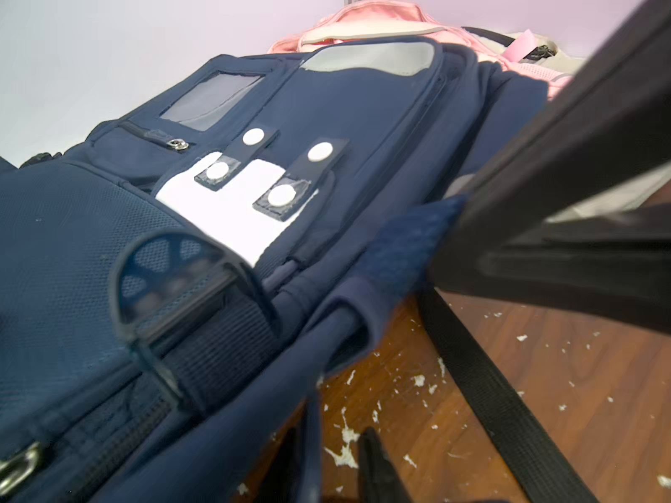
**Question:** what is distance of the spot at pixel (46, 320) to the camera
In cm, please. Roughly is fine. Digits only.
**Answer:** 10

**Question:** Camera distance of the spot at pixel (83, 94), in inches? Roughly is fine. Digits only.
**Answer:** 14

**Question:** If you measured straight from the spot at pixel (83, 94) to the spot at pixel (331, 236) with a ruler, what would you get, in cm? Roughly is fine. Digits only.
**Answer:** 45

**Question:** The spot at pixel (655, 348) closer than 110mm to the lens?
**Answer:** no

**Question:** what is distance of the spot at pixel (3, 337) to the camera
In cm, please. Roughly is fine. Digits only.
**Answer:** 10

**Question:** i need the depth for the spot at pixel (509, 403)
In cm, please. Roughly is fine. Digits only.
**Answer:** 16

